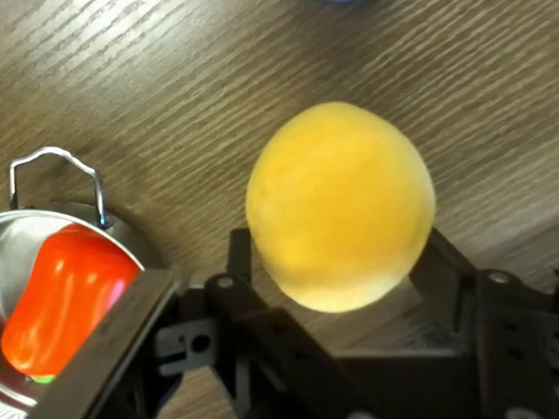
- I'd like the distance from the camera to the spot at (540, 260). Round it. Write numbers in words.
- seven inches
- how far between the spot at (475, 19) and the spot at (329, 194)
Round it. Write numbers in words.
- three inches
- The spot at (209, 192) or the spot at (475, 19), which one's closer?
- the spot at (475, 19)
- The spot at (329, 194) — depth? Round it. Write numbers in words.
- five inches
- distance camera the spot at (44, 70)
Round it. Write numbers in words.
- seven inches
